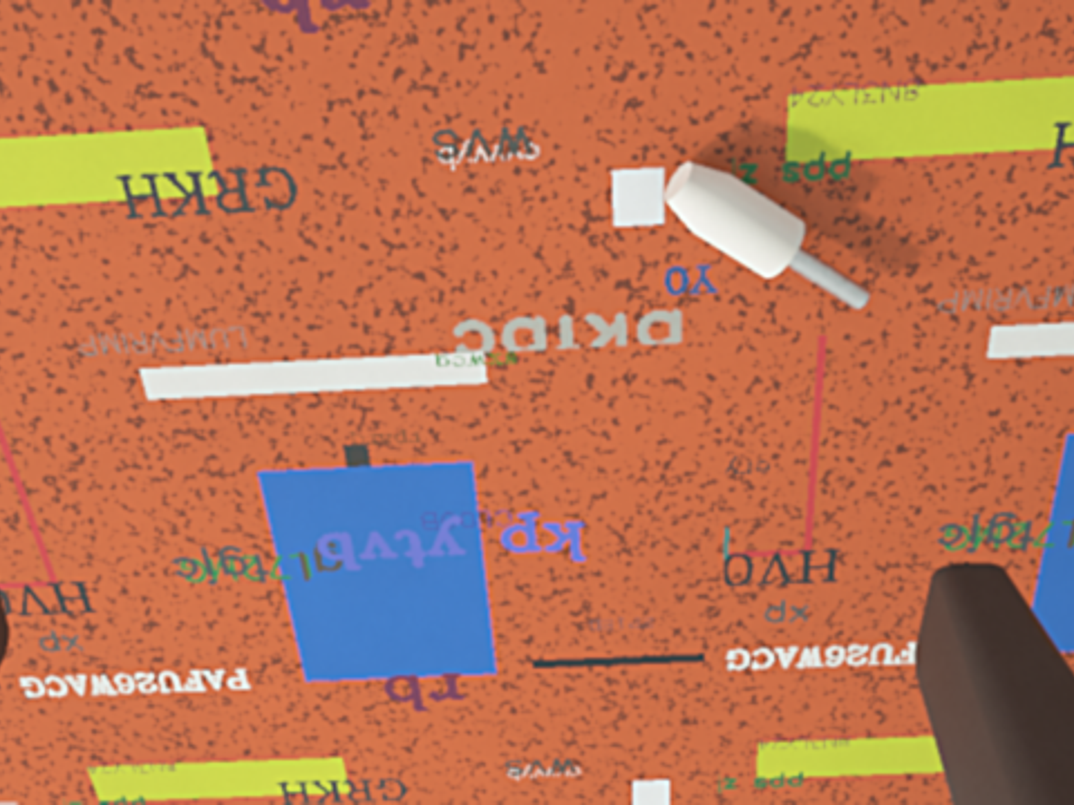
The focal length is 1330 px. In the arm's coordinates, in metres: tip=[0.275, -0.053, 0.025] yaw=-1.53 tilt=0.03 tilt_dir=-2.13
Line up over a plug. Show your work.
Plug: pixel (752, 229)
Where the gripper would land: (493, 152)
Error right in the picture ~ 0.042 m
Error up in the picture ~ -0.008 m
Picture right, in the arm's axes = (cos(yaw), sin(yaw)) = (cos(-1.53), sin(-1.53)) = (0.041, -0.999)
Picture up, in the arm's axes = (-sin(yaw), cos(yaw)) = (0.999, 0.041)
Move = error right * picture right + error up * picture up = 0.042 * (0.041, -0.999) + (-0.008) * (0.999, 0.041) = (-0.006, -0.042) m
Target = tip + move = (0.275, -0.053) + (-0.006, -0.042) = (0.269, -0.095) m
Length of the move = sqrt((-0.006)**2 + (-0.042)**2) = 0.042 m
Lined up before the move (within 0.02 m)? 0.042 >= 0.02, so no
